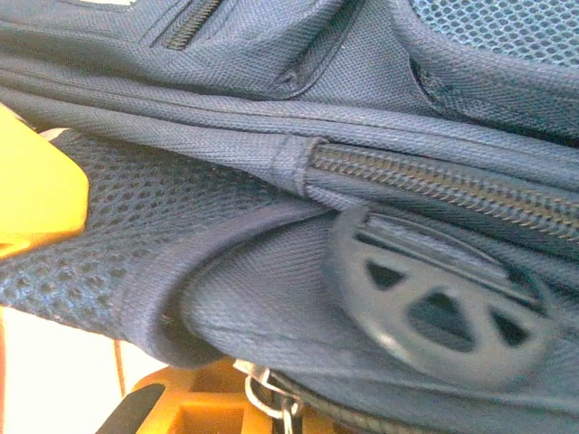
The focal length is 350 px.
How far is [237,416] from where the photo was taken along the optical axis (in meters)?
0.060

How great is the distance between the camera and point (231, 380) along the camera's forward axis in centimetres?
7.4

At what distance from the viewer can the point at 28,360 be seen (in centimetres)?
21.4

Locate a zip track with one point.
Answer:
(434, 185)

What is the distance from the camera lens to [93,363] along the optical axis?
7.86 inches

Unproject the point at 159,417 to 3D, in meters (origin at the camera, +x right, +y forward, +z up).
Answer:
(-0.021, 0.055, -0.032)

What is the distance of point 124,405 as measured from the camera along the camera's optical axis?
58mm

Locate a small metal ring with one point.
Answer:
(267,398)

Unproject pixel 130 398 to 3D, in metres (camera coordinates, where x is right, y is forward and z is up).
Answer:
(-0.027, 0.060, -0.031)

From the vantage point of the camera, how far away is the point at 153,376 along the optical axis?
67 mm

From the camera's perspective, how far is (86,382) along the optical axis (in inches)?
7.77

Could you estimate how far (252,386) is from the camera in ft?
0.208
